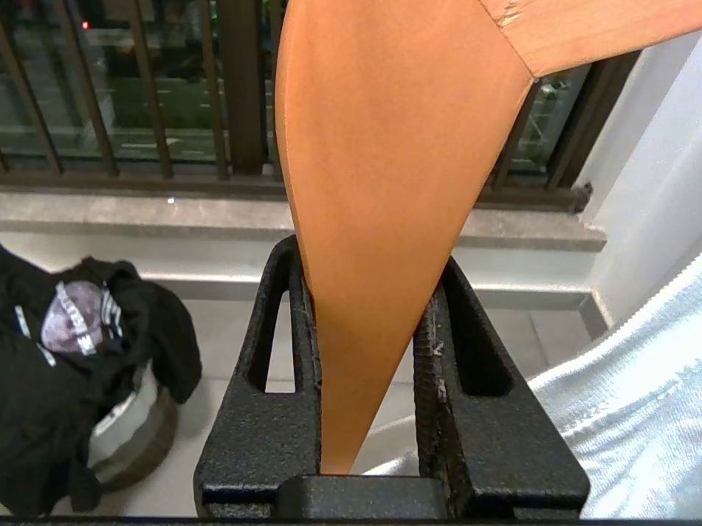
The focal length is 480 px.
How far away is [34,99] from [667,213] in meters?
1.298

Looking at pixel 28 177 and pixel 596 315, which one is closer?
pixel 28 177

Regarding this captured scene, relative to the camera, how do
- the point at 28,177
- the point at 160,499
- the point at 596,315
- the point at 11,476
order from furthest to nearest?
the point at 596,315 > the point at 28,177 > the point at 160,499 > the point at 11,476

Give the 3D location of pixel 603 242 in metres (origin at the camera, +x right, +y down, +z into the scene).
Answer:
(0.558, -0.046, 1.096)

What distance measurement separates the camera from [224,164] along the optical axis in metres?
1.033

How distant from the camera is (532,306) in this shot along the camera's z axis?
127.4cm

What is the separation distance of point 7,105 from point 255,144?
0.516m

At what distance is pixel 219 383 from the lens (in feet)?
3.519

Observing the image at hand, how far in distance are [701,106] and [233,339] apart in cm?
106.2

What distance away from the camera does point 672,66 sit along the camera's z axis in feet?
2.889

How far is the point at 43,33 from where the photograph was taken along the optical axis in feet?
2.783

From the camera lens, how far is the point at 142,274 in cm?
116.5

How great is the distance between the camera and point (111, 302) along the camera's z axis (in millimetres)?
761

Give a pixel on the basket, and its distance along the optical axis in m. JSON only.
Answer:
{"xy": [130, 448], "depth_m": 0.772}

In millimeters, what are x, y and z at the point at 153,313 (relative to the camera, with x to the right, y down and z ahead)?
(-302, 77, 715)

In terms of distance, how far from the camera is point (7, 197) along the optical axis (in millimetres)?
1037

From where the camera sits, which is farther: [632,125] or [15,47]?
[632,125]

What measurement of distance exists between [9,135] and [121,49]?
354mm
